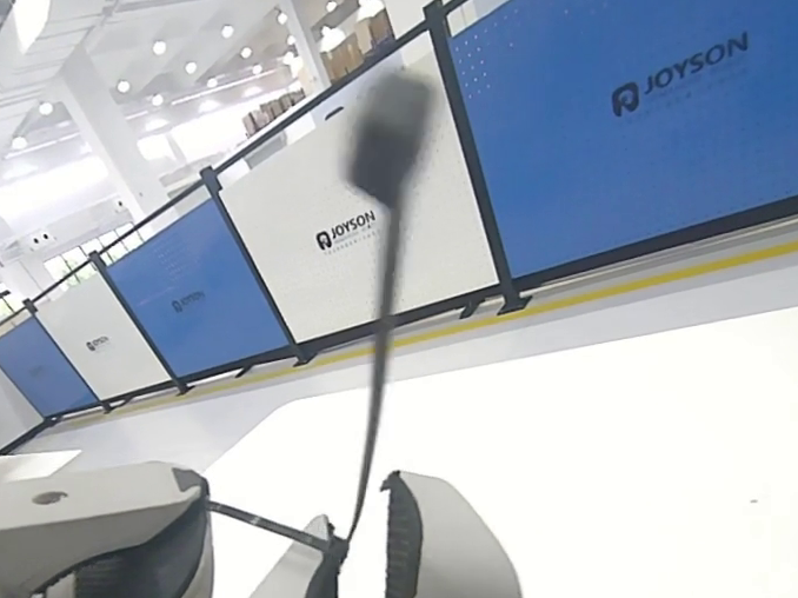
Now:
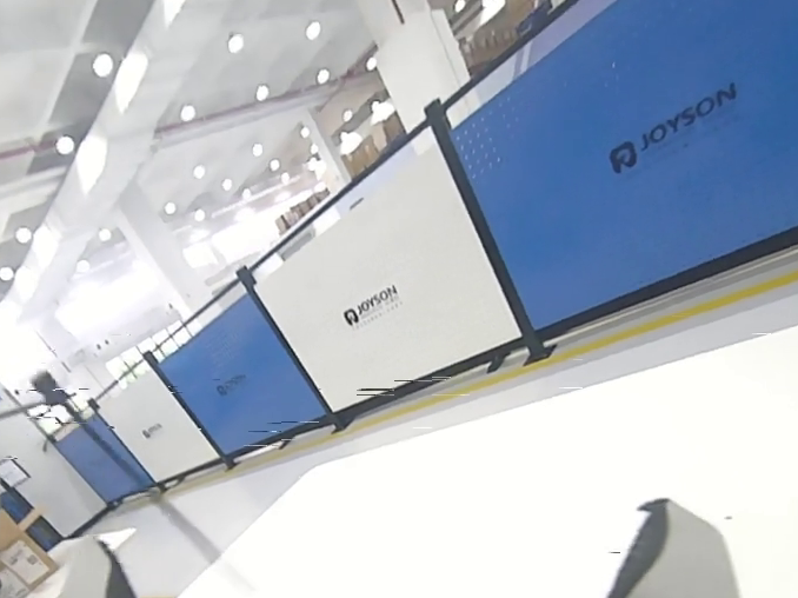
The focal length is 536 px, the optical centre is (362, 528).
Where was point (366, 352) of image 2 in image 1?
[336, 281]
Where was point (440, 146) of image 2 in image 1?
[437, 56]
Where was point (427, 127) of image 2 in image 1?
[421, 33]
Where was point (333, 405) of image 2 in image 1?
[297, 336]
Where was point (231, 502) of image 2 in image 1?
[183, 431]
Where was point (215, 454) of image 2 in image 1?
[167, 377]
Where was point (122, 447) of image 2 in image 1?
[63, 359]
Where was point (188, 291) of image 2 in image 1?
[141, 189]
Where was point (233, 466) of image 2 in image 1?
[186, 391]
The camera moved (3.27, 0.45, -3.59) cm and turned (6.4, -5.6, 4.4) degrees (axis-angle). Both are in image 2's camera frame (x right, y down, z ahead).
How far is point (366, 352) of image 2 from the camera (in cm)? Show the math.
Same point in image 1: (336, 281)
Lens distortion: small
Corrected for the turn = (336, 281) rotated by (-6.4, 5.6, -4.4) degrees = (373, 351)
Disparity in x = 373 - 366 = 7 px, too small to triangulate
Depth by eye ≈ 284.7 cm
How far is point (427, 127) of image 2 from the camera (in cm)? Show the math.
Same point in image 1: (421, 33)
Lens distortion: small
Corrected for the turn = (421, 33) rotated by (-6.4, 5.6, -4.4) degrees = (434, 125)
Disparity in x = 434 - 427 = 7 px, too small to triangulate
Depth by eye ≈ 205.4 cm
